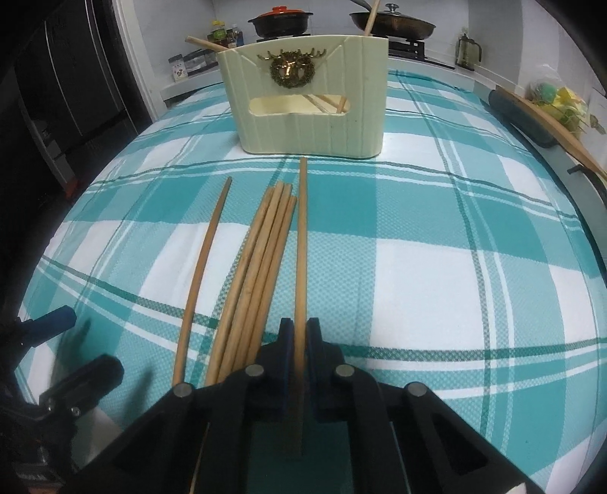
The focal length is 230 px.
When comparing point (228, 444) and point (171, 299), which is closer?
point (228, 444)

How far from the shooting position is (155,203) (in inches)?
8.32

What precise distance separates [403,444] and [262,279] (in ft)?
0.379

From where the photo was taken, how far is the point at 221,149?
25.3 centimetres

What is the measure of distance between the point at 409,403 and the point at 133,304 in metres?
0.185

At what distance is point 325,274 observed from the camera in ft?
0.465

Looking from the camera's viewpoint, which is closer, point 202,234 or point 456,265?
point 456,265

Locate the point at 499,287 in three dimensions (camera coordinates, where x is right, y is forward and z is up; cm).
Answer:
(14.0, 11.8, -1.7)

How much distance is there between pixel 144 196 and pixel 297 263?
0.213 metres

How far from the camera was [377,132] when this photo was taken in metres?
0.186

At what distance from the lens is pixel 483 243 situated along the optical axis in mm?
139

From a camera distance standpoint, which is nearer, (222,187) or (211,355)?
(211,355)

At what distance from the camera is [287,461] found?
3.32 inches

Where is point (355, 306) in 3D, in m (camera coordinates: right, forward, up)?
(0.032, 0.128, -0.025)

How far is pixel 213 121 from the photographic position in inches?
12.79

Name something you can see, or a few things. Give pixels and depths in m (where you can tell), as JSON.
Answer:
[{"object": "cream holder", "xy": [309, 103]}, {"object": "checked tabletop", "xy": [455, 266], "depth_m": 0.133}]

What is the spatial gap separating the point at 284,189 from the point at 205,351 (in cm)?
13.6

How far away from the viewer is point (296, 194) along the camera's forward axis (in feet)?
0.607
